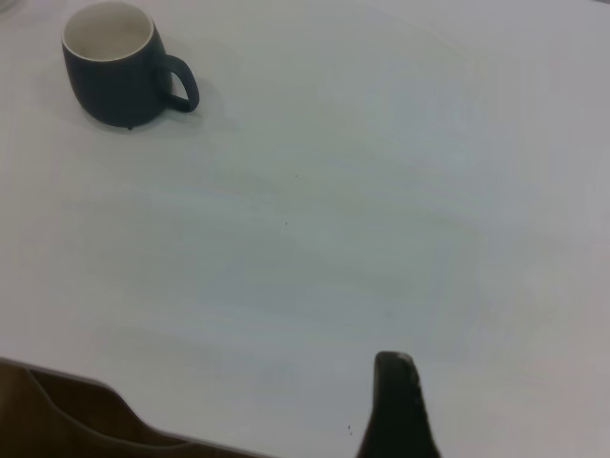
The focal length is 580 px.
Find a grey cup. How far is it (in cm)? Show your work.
Pixel: (120, 81)
Edge pixels: (70, 79), (165, 51)
Size in pixels = √((165 − 70)² + (79 − 51)²) = 99 px
Physical size ≈ 9.1 cm
Distance from the camera = focal length × physical size / size in pixels = 580 × 9.1 / 99 = 53.3 cm
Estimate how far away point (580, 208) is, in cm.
54.6
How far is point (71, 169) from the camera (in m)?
0.554
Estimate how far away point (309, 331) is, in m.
0.481
